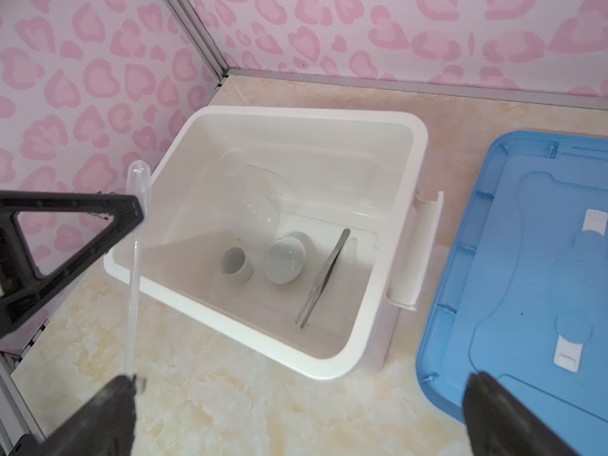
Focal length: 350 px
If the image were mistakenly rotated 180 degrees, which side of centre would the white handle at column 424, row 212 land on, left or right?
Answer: left
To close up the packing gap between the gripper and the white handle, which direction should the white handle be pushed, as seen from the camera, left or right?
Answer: left
